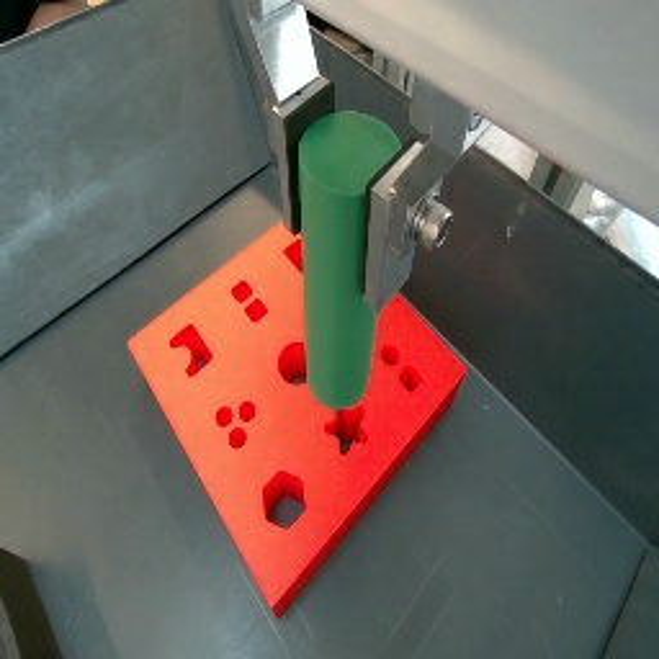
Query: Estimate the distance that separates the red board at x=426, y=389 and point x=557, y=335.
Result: Approx. 124 millimeters.
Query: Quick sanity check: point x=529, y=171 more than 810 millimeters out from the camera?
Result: Nope.
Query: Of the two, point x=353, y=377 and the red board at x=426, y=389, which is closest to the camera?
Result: Point x=353, y=377.
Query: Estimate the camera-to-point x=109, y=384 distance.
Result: Approx. 415 millimeters.
